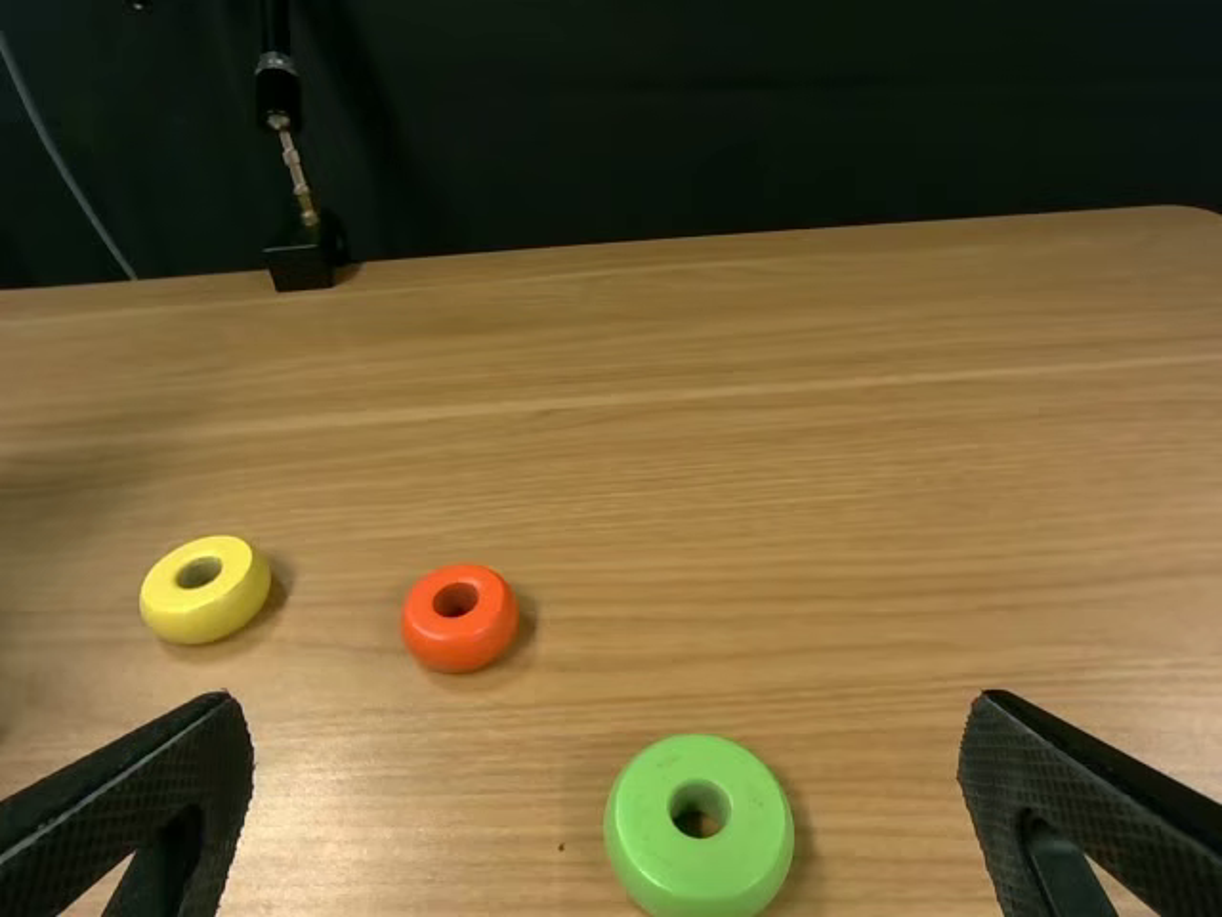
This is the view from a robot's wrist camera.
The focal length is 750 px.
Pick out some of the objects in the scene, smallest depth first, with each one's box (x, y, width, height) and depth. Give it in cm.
1. green ring: [603, 736, 191, 181], 19.4 cm
2. red ring: [401, 565, 118, 107], 27.1 cm
3. yellow ring: [139, 535, 132, 109], 29.1 cm

